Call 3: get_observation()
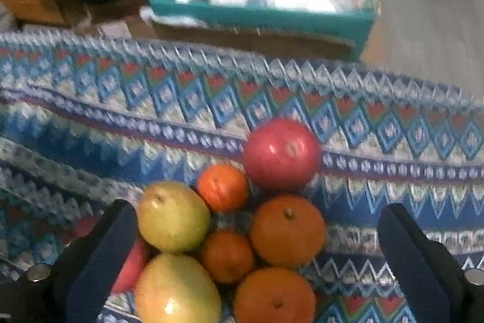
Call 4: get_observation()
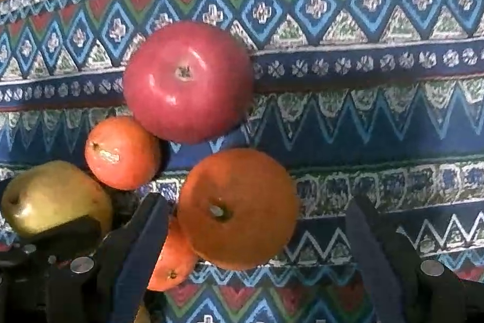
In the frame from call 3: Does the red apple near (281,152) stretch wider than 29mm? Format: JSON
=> {"result": true}
